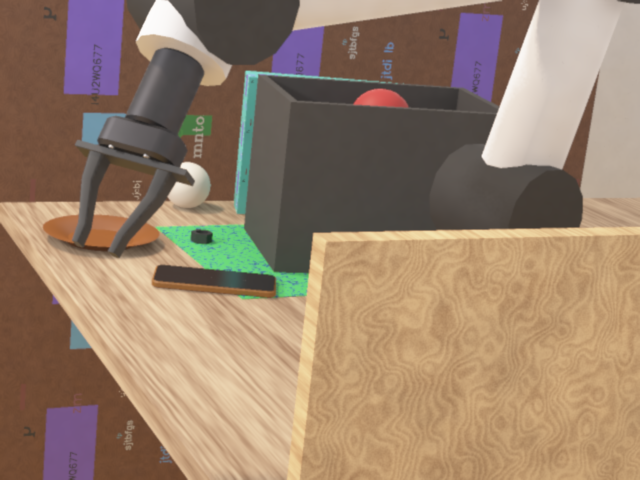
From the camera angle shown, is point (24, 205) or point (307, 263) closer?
point (307, 263)

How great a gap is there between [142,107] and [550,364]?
1.326ft

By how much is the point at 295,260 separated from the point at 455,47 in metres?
0.851

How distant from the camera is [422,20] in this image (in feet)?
7.718

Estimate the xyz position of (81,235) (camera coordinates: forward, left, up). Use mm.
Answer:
(1104, 199, 4)

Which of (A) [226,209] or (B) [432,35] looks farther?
(B) [432,35]

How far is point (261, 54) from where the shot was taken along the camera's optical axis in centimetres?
115.3

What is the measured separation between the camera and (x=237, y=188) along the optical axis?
195.4cm

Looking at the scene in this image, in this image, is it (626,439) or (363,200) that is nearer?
(626,439)

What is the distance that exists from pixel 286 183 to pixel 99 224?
0.292m

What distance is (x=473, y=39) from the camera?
2.407m

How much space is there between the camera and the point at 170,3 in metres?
1.130

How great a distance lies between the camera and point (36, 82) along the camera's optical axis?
82.64 inches

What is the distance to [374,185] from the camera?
66.18 inches

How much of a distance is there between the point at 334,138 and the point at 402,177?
10.6 cm

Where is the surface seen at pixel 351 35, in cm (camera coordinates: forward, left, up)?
(230.3, -5.5, 35.6)

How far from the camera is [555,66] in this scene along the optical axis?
1340mm

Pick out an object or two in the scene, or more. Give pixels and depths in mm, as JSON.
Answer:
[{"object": "phone", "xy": [214, 281], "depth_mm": 1593}, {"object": "ball", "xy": [191, 193], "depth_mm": 1912}]
